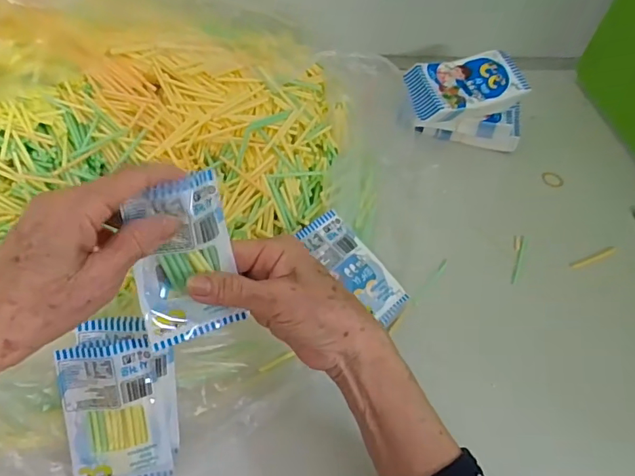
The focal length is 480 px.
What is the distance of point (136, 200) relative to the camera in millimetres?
274

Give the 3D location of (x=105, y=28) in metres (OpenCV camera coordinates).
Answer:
(-0.214, -0.212, 0.473)

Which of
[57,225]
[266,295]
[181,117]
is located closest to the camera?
[57,225]

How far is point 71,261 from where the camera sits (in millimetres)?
218

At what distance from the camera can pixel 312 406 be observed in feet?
1.205

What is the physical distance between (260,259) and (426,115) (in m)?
0.296

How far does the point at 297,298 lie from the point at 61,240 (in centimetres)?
13.3

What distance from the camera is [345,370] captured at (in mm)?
305

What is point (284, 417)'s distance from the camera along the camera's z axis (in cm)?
36.7

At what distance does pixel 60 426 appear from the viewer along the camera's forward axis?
1.036ft

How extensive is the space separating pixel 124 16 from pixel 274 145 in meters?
0.206

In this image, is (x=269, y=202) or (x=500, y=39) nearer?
(x=269, y=202)

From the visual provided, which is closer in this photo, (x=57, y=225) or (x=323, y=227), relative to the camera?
(x=57, y=225)

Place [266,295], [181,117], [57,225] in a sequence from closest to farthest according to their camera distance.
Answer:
[57,225] < [266,295] < [181,117]

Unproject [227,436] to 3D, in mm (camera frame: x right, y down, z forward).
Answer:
(-65, 143, 342)

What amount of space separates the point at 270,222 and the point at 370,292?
0.107 meters

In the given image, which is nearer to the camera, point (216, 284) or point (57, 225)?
point (57, 225)

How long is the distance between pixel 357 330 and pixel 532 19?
0.603m

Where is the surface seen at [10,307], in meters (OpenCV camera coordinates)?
(-0.131, 0.030, 0.196)

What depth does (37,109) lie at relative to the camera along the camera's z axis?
448mm

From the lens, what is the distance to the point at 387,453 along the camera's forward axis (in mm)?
292

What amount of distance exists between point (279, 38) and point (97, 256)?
1.411 ft

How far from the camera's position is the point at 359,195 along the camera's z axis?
483 millimetres
